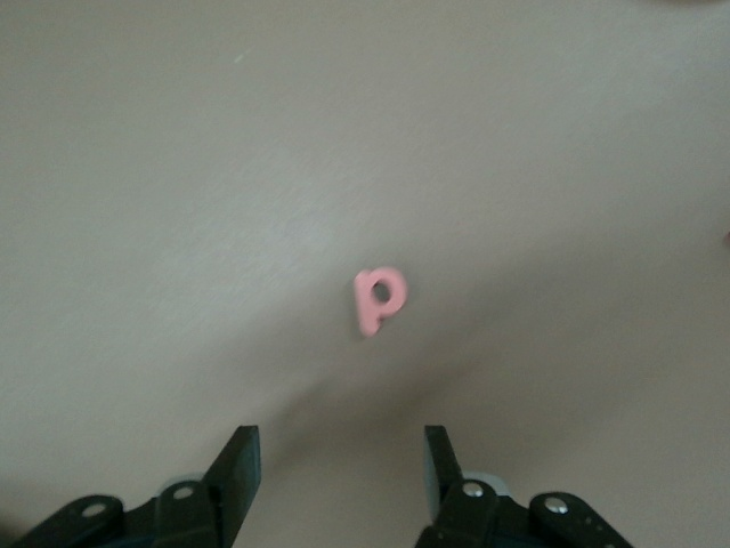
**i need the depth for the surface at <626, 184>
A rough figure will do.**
250 mm

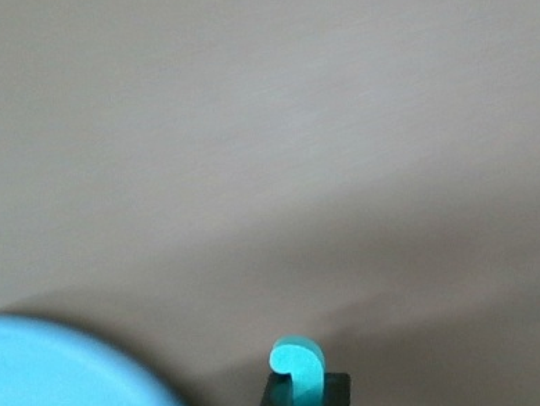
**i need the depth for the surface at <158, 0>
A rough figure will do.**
233 mm

